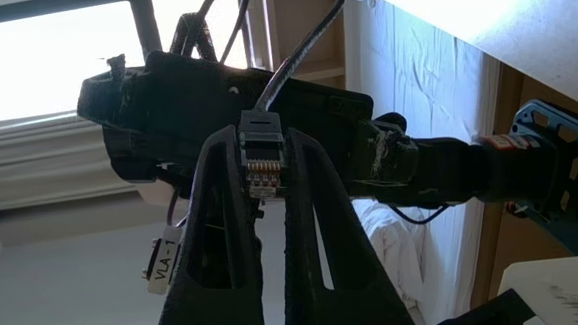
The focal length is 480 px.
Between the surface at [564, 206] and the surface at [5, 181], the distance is 10.4 ft.
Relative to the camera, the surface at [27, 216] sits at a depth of 10.2 ft.
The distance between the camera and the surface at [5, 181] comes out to 9.6 ft.
